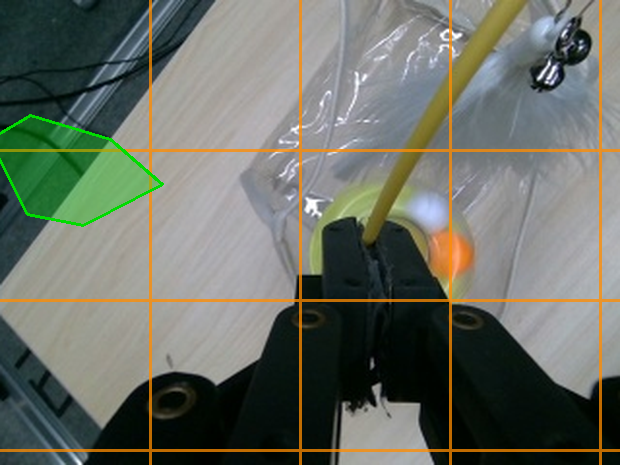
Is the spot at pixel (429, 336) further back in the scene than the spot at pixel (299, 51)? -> no
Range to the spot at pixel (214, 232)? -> 451 millimetres or so.
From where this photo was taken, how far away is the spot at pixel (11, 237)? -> It's about 1285 millimetres away.
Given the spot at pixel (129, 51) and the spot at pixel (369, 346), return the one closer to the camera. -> I'd say the spot at pixel (369, 346).
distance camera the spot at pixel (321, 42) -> Somewhere near 435 millimetres.
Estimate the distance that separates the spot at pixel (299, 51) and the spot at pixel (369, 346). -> Approximately 411 millimetres.
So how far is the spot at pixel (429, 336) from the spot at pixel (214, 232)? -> Estimated: 397 millimetres.
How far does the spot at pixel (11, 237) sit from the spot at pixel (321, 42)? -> Close to 1260 millimetres.
